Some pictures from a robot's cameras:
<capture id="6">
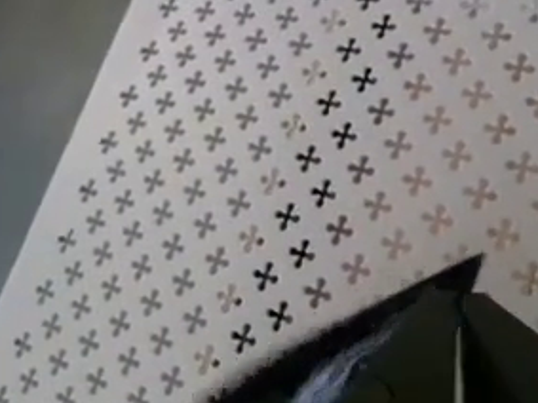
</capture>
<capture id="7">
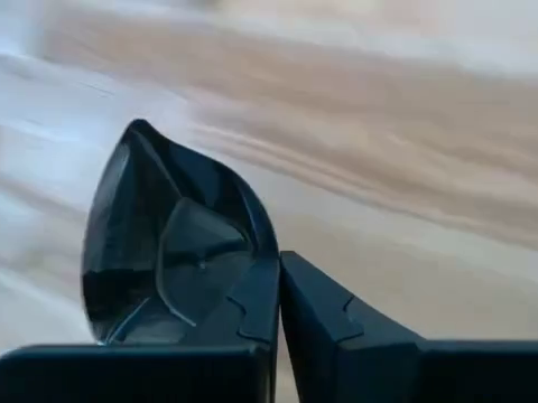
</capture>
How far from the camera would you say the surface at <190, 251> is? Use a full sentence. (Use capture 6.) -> From the look of it, the surface at <190, 251> is 15.8 centimetres from the camera.
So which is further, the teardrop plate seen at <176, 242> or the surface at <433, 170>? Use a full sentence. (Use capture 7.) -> Of the teardrop plate seen at <176, 242> and the surface at <433, 170>, the one farther from the camera is the surface at <433, 170>.
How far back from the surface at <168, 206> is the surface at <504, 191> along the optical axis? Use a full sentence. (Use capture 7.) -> The offset in depth of the surface at <504, 191> relative to the surface at <168, 206> is 3.0 centimetres.
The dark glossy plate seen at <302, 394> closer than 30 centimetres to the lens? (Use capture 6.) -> Yep.
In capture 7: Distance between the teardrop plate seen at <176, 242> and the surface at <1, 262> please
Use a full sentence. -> The distance separating the teardrop plate seen at <176, 242> and the surface at <1, 262> is roughly 17.6 centimetres.
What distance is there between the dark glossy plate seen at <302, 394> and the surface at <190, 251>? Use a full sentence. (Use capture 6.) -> Measured point to point, the dark glossy plate seen at <302, 394> and the surface at <190, 251> are 4.7 centimetres apart.
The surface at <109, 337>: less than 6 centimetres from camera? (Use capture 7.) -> Nope.
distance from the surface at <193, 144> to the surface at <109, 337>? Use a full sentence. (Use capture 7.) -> The surface at <193, 144> and the surface at <109, 337> are 10.4 centimetres apart.
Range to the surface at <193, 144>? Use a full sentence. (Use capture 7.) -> In camera coordinates, the surface at <193, 144> has a depth of 19.0 centimetres.
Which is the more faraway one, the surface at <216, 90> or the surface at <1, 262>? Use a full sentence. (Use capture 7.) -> Looking at the surface at <216, 90> and the surface at <1, 262>, the one further back is the surface at <1, 262>.
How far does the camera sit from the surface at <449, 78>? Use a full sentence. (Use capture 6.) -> The camera is separated from the surface at <449, 78> by 13.2 centimetres.
